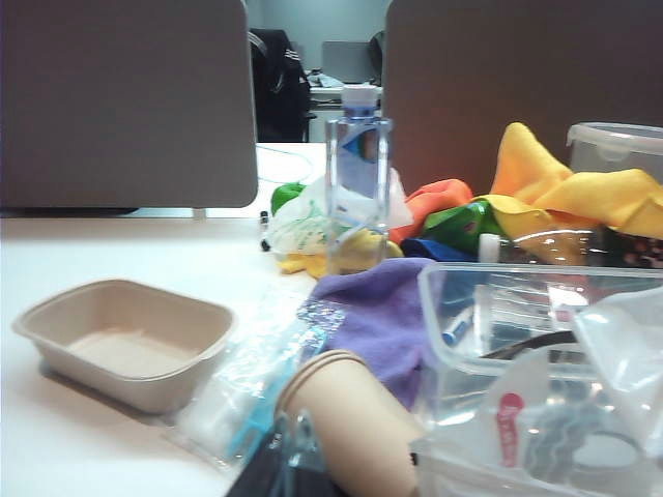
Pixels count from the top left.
gap fingertips the beige tray @ x=123, y=342:
40.4 cm.
remaining stroke from the fingertips to the tipped paper cup @ x=364, y=413:
13.3 cm.
L/R of the tipped paper cup @ x=364, y=413 w.r.t. gripper:
Right.
